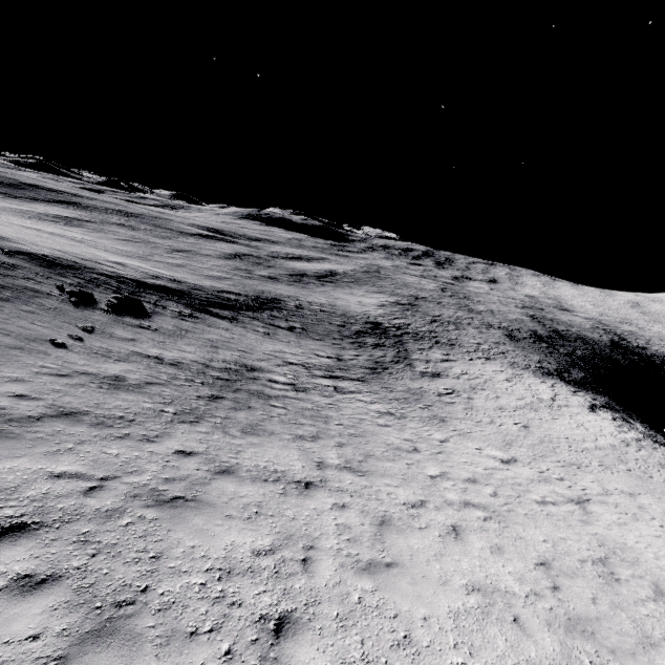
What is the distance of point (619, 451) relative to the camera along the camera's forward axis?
19.7 metres

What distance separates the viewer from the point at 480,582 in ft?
23.3

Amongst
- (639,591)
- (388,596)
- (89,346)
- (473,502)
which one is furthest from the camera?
(89,346)

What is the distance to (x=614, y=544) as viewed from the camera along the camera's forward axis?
33.6 ft

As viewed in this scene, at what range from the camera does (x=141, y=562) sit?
16.6ft

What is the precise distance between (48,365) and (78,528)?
7.50 meters

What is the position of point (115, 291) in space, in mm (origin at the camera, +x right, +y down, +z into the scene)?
(-14658, -2778, 22755)

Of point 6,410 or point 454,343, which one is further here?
point 454,343

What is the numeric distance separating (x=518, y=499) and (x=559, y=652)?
22.0ft

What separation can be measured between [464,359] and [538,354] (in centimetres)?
1770

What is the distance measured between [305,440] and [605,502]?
39.9 ft

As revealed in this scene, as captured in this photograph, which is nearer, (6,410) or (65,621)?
(65,621)

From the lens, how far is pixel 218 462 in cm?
862

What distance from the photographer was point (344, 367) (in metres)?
26.1

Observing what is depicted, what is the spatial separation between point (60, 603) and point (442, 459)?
12.9 meters

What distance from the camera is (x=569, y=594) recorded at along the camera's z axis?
24.4 ft

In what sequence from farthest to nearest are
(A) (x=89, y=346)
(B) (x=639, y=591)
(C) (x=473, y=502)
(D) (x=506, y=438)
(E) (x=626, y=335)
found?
(E) (x=626, y=335), (D) (x=506, y=438), (A) (x=89, y=346), (C) (x=473, y=502), (B) (x=639, y=591)

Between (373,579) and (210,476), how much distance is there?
416 cm

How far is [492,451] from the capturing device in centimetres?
1674

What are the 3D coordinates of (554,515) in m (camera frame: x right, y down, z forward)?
(7.52, 6.21, 11.34)

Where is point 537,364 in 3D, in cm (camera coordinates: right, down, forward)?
(2513, 397, 4106)

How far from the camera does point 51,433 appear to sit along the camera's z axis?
733 cm
